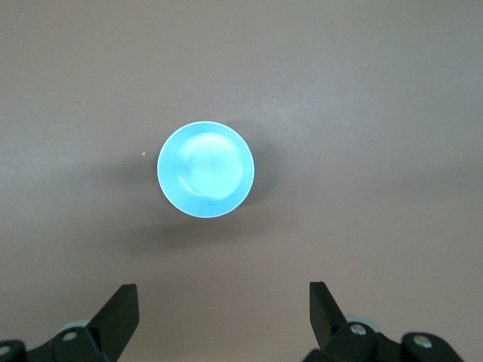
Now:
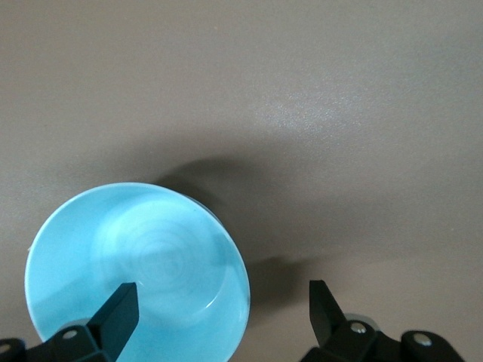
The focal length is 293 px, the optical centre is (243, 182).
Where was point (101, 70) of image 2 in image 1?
[194, 66]
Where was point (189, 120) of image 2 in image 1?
[232, 96]
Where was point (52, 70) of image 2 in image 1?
[170, 63]
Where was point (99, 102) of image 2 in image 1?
[190, 81]
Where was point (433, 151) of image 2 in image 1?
[340, 126]
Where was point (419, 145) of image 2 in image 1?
[334, 122]
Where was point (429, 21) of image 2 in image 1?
[344, 68]
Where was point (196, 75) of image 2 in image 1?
[239, 76]
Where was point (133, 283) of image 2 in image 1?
on the gripper
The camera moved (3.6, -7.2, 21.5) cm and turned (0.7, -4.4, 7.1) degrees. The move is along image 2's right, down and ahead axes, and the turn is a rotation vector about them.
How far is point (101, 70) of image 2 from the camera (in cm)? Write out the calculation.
Same point in image 1: (194, 66)
Lens distortion: small
With the camera's turn undone = (194, 66) rotated by (-0.7, 4.4, -7.1) degrees = (204, 77)
Parallax in x = 204 - 101 = 103 px
Pixels from centre = 204 - 243 = -39 px
Depth = (focal length * move right - pixels from centre * move ahead) / parallax = (293 * 3.6 - (-39) * 21.5) / 103 = (1054.8 - (-838.5)) / 103 = 1893.3 / 103 = 18.4 cm
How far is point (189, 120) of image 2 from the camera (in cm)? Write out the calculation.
Same point in image 1: (232, 96)
Lens distortion: small
With the camera's turn undone = (232, 96) rotated by (-0.7, 4.4, -7.1) degrees = (244, 101)
Parallax in x = 244 - 189 = 55 px
Pixels from centre = 244 - 243 = 1 px
Depth = (focal length * move right - pixels from centre * move ahead) / parallax = (293 * 3.6 - 1 * 21.5) / 55 = (1054.8 - 21.5) / 55 = 1033.3 / 55 = 18.8 cm
